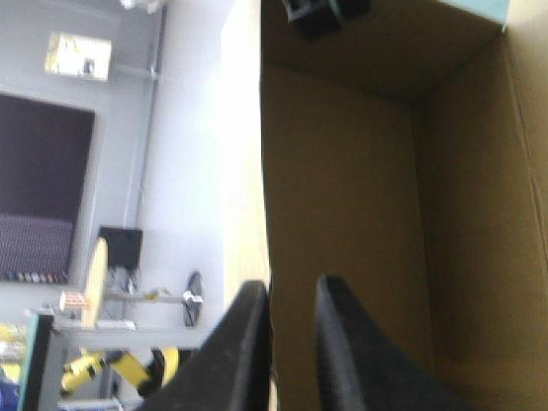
Does the spot at pixel column 114, row 171 fall at a range of less than 43 feet from the camera? yes
Tell me how far into the scene the spot at pixel column 168, row 106 sits, measured from the camera. About 19.6 feet.
Where along the depth axis is the spot at pixel column 45, row 130, counting from the camera? 18.4 feet or so.
